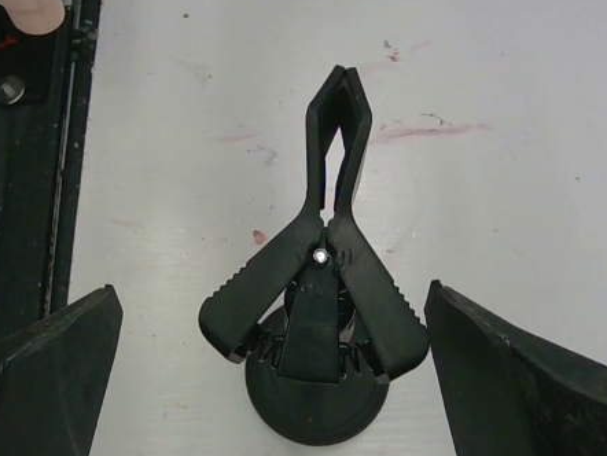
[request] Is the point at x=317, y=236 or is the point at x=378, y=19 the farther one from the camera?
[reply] the point at x=378, y=19
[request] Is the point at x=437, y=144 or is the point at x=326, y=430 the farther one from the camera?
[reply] the point at x=437, y=144
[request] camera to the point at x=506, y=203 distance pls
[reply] 45.3 cm
